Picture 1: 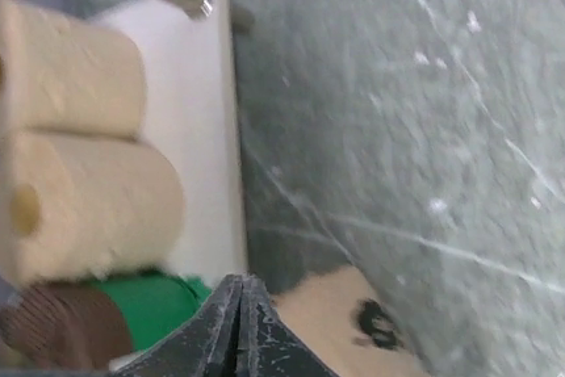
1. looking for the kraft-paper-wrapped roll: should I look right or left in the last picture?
Left
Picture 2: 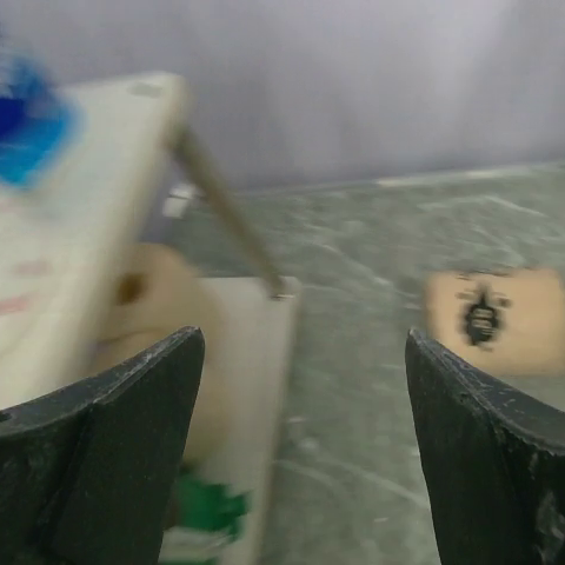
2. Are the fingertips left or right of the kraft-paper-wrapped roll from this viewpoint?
Left
